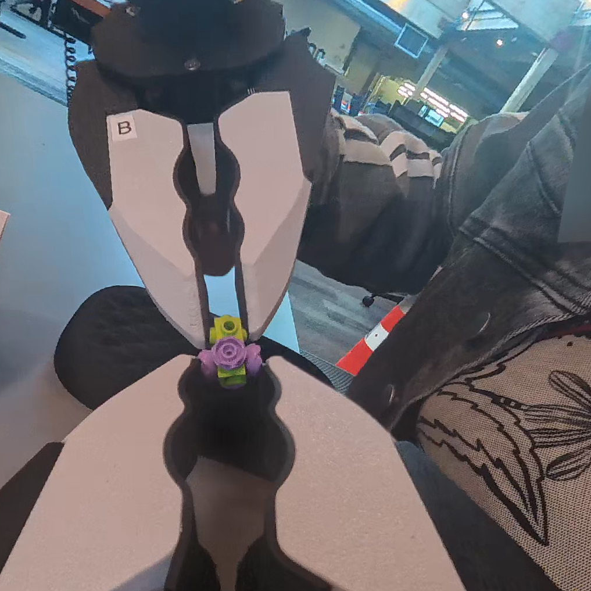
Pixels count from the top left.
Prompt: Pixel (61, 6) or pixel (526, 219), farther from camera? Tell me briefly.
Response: Farther: pixel (61, 6)

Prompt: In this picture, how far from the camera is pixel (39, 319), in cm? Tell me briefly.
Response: 25.7 cm.

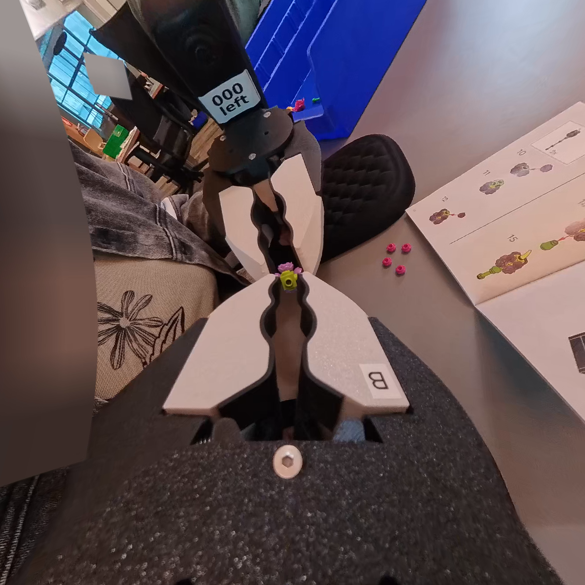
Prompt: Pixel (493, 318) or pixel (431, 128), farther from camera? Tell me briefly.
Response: Farther: pixel (431, 128)

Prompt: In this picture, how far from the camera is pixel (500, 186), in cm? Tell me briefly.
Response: 17.3 cm.

